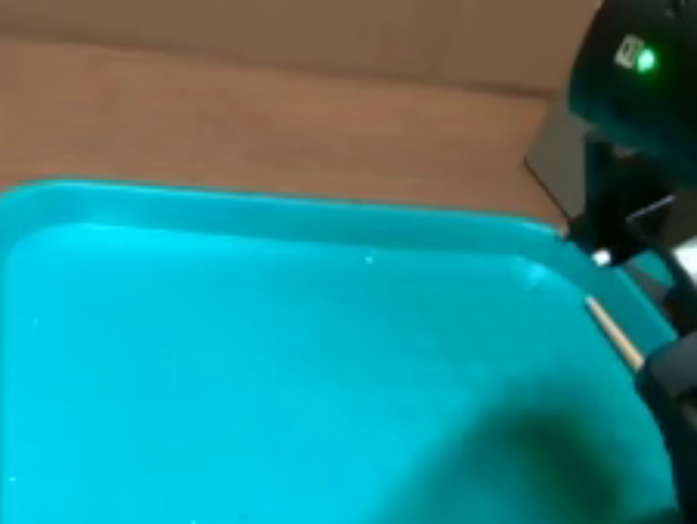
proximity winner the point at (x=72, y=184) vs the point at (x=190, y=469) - the point at (x=190, y=469)
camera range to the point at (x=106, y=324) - 380 millimeters
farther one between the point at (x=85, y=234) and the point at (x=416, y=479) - the point at (x=85, y=234)
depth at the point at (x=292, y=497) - 335 millimeters
